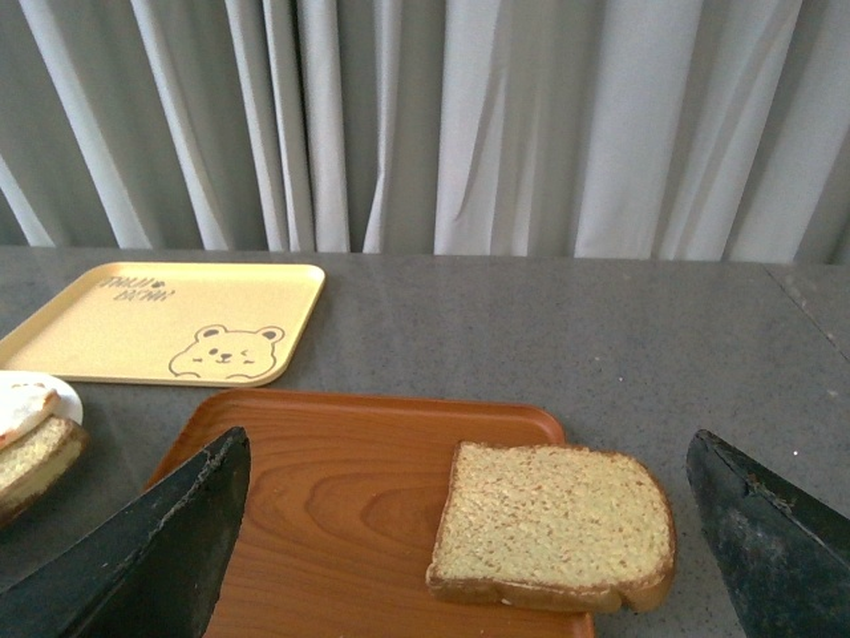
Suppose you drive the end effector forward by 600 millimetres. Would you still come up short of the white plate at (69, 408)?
No
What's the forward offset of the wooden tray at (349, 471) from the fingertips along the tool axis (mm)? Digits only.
214
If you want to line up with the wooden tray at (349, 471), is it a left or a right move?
left
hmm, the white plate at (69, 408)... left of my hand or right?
left
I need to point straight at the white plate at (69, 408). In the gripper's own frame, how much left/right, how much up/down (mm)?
left 279; down 185
